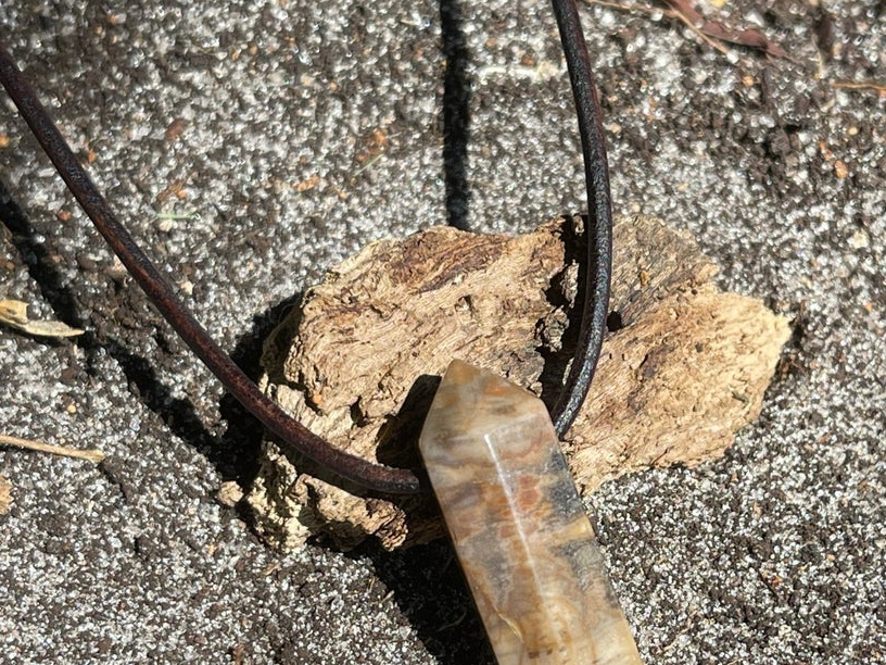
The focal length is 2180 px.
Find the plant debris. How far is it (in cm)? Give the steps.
Position in the image: (507, 329)
Edge pixels: (277, 400), (785, 321)
Size in pixels = √((785 - 277)² + (400 - 321)²) = 514 px
Physical size ≈ 4.8 cm
Distance = focal length × physical size / size in pixels = 2180 × 4.8 / 514 = 20.4 cm
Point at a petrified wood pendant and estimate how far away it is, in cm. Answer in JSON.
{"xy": [531, 557], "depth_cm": 19.2}
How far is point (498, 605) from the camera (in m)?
0.192
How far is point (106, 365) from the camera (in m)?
0.208
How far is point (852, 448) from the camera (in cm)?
20.7
